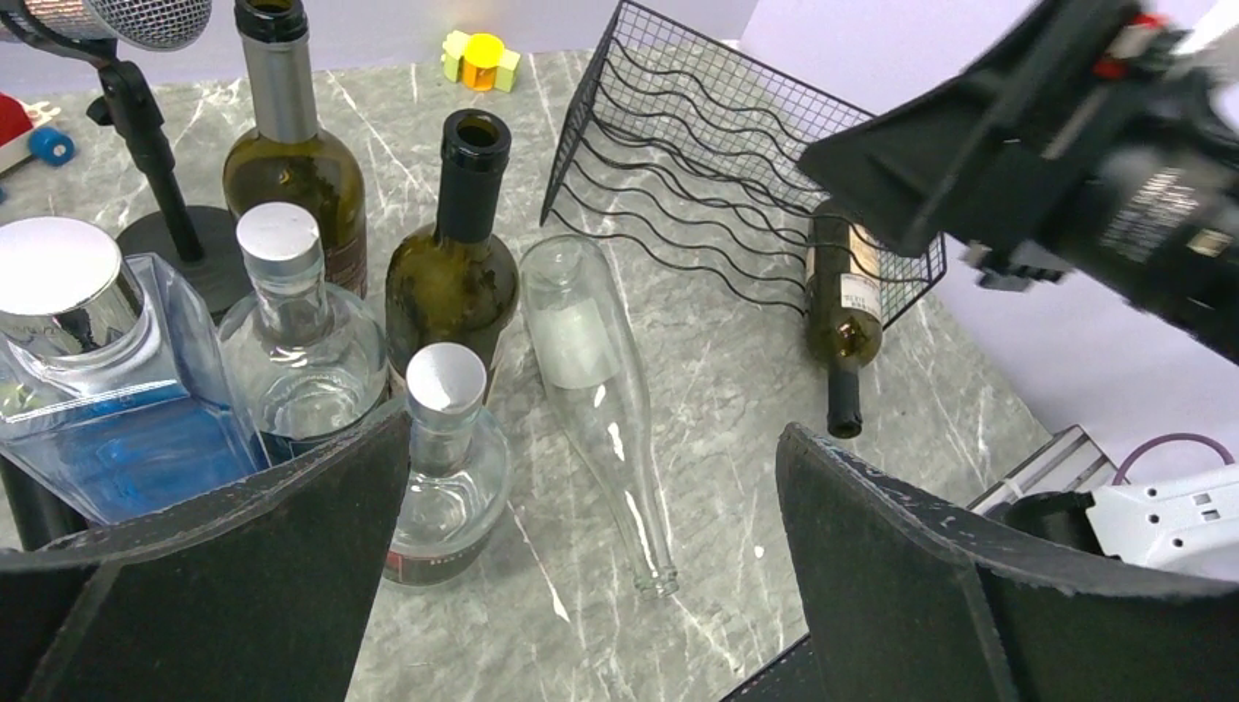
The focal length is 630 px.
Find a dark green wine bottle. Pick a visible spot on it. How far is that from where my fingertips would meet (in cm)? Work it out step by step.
Where the fingertips would meet: at (591, 429), depth ≈ 14.9 cm
Dark green wine bottle: at (453, 281), depth ≈ 33.2 cm
Forward = object depth - fingertip depth = 33.2 - 14.9 = 18.3 cm
Right of the fingertips ≈ -8.0 cm
Down from the fingertips ≈ -5.6 cm
Distance = sqrt(forward^2 + right^2 + down^2) = sqrt(18.3^2 + (-8.0)^2 + (-5.6)^2) = 20.7 cm
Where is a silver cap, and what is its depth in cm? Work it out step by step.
Position in the image: (70, 293)
Opposite edges: (71, 220), (71, 354)
Size in the image = 354 - 220 = 134 px
Actual size ≈ 3.8 cm
Depth = focal length * actual size / size in the image = 630 * 3.8 / 134 = 17.9 cm
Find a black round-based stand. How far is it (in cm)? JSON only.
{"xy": [216, 277], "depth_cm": 49.5}
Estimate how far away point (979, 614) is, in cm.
6.7
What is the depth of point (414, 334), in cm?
35.1
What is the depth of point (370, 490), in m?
0.125
